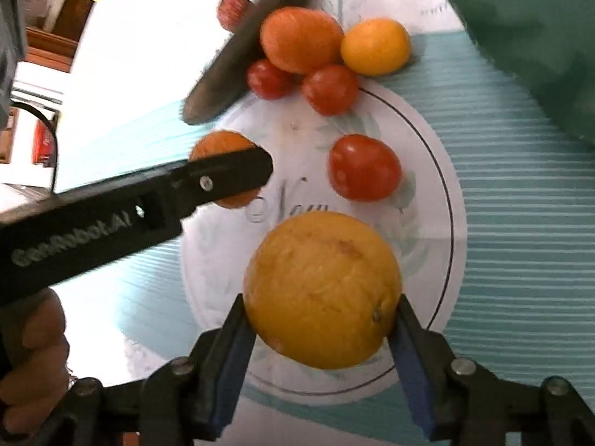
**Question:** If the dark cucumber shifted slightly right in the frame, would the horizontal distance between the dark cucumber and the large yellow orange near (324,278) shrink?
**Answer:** yes

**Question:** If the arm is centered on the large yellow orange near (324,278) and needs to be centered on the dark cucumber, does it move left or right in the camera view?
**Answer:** left

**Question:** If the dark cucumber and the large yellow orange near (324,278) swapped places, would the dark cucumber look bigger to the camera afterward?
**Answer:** yes

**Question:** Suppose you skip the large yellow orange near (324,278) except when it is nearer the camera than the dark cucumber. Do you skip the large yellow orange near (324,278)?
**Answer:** no

